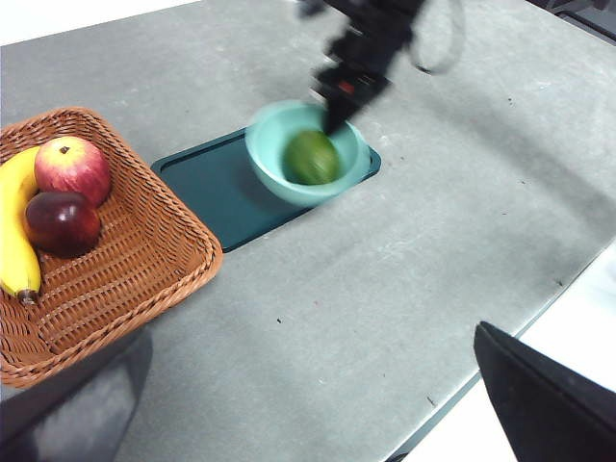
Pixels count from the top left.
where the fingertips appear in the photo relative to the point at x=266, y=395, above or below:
Above
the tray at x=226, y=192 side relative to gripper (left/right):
Left
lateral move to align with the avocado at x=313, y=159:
0.003 metres left
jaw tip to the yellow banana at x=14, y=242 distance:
0.390 metres
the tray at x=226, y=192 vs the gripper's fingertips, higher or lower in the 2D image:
Higher
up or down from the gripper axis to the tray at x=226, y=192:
Down
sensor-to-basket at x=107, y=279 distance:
0.429 metres
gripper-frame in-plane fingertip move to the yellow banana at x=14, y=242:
0.275 metres left, then 0.078 metres down
